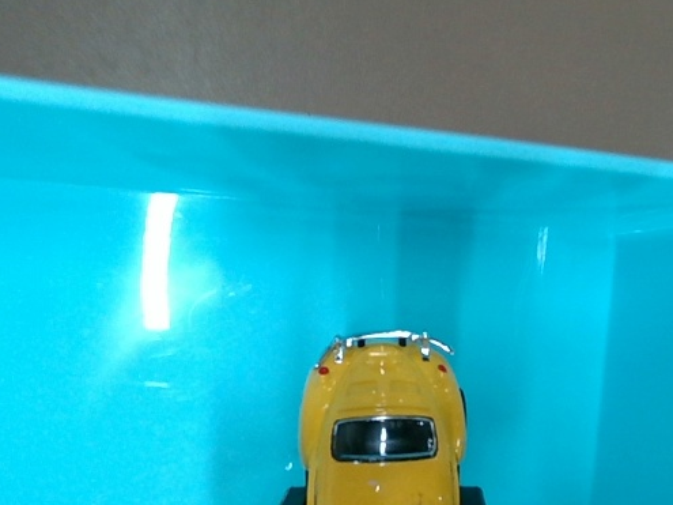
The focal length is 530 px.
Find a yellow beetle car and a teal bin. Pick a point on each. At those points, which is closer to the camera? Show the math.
Yellow beetle car: pixel (382, 413), depth ≈ 13.8 cm
Teal bin: pixel (177, 252), depth ≈ 20.0 cm
Depths: 13.8 < 20.0
Closer to the camera: yellow beetle car
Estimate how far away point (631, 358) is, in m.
0.239
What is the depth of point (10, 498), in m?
0.200
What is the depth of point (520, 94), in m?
0.236
